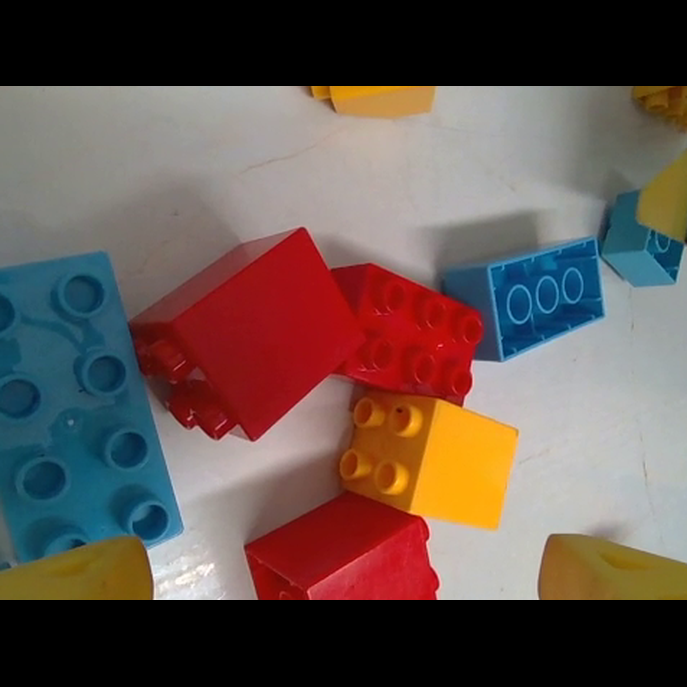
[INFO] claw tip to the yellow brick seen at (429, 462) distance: 6.3 centimeters
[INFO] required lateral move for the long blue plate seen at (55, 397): left
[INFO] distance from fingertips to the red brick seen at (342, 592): 4.8 centimeters
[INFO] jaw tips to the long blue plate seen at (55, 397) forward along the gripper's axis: 2.4 centimeters
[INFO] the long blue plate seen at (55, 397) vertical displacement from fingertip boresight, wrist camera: up 1.8 centimeters
